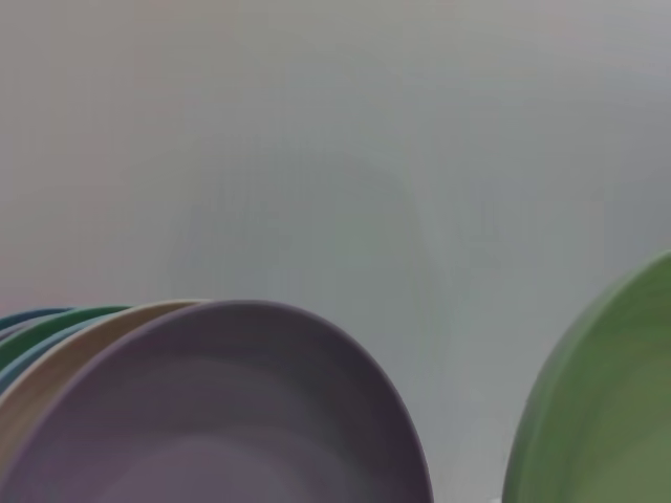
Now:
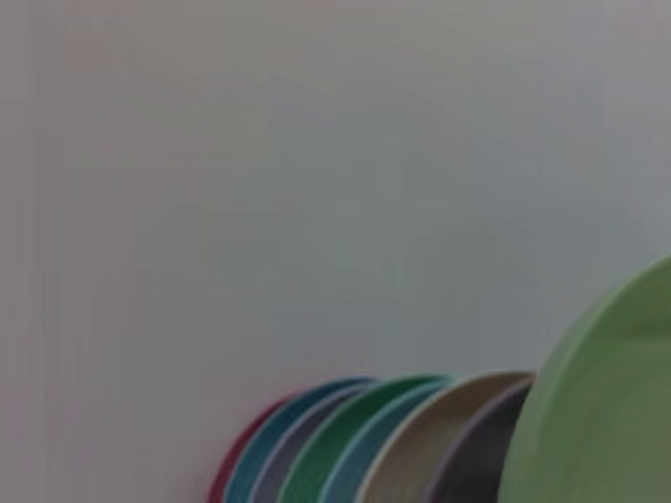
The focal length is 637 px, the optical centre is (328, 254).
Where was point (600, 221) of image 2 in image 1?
[351, 160]
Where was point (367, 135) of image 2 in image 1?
[118, 22]
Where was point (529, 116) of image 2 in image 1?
[300, 41]
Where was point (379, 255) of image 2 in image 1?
[114, 157]
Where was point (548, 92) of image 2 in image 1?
[322, 21]
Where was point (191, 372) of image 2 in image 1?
out of view
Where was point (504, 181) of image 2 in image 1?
[265, 104]
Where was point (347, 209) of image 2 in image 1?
[83, 100]
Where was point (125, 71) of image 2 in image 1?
out of view
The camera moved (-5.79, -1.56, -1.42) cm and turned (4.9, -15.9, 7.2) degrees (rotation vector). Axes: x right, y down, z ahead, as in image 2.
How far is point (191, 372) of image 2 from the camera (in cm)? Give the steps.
Same point in image 1: out of view, so can't triangulate
Estimated depth ≈ 41.5 cm
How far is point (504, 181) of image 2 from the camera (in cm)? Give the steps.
Same point in image 1: (265, 104)
Lens distortion: small
Corrected for the turn = (265, 104) rotated by (-4.9, 15.9, -7.2) degrees = (428, 158)
Parallax in x = 428 - 504 = -76 px
Pixels from centre = 428 - 328 = 100 px
Depth = (focal length × move right - pixels from centre × move ahead) / parallax = (637 × (-5.79) - 100 × (-1.42)) / (-76) = (-3688.23 - (-142)) / (-76) = -3546.23 / (-76) = 46.7 cm
